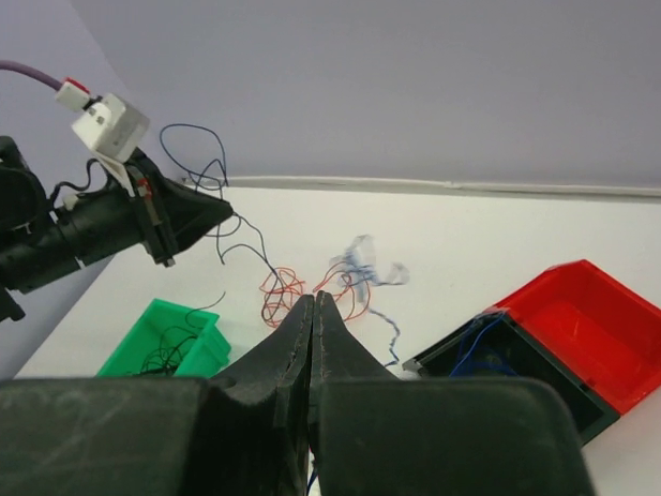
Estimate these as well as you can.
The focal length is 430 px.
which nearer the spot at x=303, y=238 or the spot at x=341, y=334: The spot at x=341, y=334.
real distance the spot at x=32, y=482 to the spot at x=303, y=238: 71.3 centimetres.
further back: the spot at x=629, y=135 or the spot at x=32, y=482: The spot at x=629, y=135.
